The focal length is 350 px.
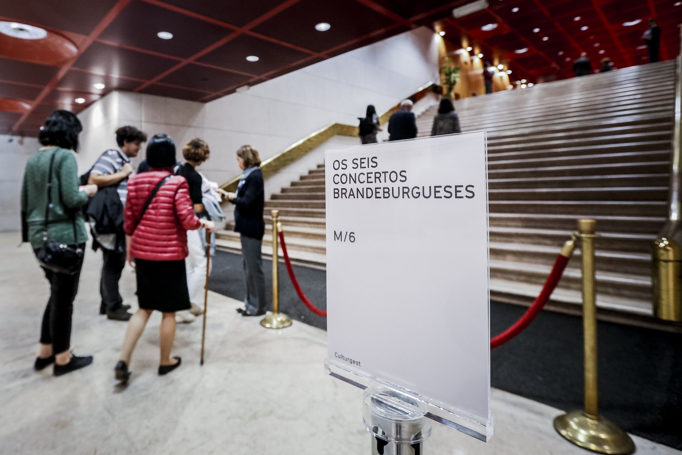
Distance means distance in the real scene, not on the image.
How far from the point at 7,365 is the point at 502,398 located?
3.36 metres

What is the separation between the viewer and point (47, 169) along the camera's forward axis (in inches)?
84.7

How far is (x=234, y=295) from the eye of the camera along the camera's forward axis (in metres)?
4.24

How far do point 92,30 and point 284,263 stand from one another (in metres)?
3.88

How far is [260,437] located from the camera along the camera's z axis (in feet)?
5.74

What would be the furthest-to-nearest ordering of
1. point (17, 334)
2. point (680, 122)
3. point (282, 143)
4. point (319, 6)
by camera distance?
point (282, 143) → point (319, 6) → point (17, 334) → point (680, 122)

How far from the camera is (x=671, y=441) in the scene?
166 centimetres

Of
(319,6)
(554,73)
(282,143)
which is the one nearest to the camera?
(319,6)

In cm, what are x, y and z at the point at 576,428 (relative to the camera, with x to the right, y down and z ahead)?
(114, 98, 171)

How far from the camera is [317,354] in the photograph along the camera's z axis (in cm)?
266

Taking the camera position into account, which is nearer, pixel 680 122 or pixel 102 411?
pixel 102 411

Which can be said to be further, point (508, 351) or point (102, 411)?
point (508, 351)

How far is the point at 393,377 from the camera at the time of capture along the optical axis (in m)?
0.96

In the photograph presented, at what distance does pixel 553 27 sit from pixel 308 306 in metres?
15.7

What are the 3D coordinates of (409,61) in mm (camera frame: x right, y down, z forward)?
(2709, -6606, 14023)

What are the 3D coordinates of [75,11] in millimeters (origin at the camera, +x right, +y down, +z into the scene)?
(-2948, -2399, 3910)

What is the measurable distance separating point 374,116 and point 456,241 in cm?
709

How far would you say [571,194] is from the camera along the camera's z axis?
473 cm

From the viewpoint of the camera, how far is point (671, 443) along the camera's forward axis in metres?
1.64

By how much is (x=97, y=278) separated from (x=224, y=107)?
4955mm

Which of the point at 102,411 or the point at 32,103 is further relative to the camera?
the point at 32,103

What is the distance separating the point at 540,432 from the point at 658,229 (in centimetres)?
333

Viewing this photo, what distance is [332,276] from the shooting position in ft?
3.61
